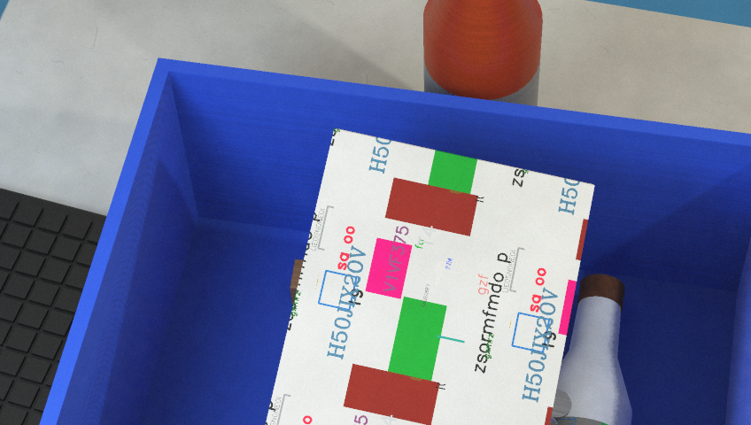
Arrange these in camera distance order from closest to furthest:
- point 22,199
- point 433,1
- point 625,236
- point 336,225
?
point 336,225
point 433,1
point 625,236
point 22,199

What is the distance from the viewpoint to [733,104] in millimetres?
1341

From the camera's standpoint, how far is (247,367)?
1.227m

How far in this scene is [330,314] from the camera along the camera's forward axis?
103.4 cm

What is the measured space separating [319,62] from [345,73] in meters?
0.023

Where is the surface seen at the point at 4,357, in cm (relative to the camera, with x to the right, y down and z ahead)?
(-24.9, 9.7, 122.2)

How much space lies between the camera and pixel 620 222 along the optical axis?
1.205 metres

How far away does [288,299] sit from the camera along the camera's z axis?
49.46 inches

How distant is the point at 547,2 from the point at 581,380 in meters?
0.370

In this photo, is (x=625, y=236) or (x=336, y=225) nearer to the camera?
(x=336, y=225)

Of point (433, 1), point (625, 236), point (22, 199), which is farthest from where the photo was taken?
point (22, 199)

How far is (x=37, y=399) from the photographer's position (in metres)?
1.206

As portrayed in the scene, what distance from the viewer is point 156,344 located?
122.6cm

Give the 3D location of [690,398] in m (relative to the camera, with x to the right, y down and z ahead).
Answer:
(0.208, 0.123, 1.203)

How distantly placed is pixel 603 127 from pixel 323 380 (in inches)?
9.68

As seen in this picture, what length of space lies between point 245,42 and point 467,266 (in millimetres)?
409

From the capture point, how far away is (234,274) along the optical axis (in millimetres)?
1269

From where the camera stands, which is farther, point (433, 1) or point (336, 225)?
point (433, 1)

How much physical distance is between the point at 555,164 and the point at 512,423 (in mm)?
210

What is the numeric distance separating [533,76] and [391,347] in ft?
0.774

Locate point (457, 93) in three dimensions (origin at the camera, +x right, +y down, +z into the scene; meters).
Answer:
(0.052, -0.076, 1.163)

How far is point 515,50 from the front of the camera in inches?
44.61

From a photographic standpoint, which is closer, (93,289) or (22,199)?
(93,289)
